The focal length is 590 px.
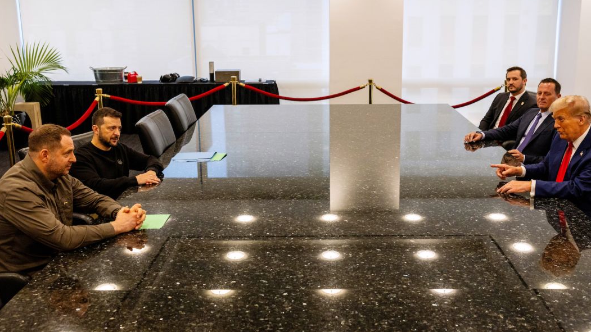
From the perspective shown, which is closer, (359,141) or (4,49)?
(359,141)

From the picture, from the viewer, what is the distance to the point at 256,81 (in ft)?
25.9

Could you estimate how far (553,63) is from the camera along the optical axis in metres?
8.18

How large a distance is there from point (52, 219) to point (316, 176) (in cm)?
104

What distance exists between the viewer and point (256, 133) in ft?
12.3

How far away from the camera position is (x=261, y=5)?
8.31 metres

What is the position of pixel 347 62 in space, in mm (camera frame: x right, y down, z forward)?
(664, -1327, 7597)

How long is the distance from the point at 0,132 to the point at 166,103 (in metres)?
1.11

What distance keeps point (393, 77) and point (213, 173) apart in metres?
5.40

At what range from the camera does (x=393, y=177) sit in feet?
8.06

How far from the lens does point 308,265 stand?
4.97ft

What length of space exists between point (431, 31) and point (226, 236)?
713 centimetres

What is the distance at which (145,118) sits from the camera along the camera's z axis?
3.47m

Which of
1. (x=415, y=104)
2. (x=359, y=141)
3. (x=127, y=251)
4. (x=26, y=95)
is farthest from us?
(x=26, y=95)

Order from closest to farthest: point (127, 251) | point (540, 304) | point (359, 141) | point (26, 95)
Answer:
point (540, 304) → point (127, 251) → point (359, 141) → point (26, 95)

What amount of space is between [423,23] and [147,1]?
3.84 meters

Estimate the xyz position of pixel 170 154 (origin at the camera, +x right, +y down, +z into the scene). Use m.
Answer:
(-0.64, -0.06, 3.06)

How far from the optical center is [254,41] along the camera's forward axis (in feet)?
27.6

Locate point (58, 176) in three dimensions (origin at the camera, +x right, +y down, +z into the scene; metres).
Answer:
(-0.88, 0.04, 2.24)

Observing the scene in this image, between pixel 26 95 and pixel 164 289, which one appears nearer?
pixel 164 289

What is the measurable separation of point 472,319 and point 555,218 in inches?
35.0

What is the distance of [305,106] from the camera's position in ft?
17.9

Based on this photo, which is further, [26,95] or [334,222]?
[26,95]
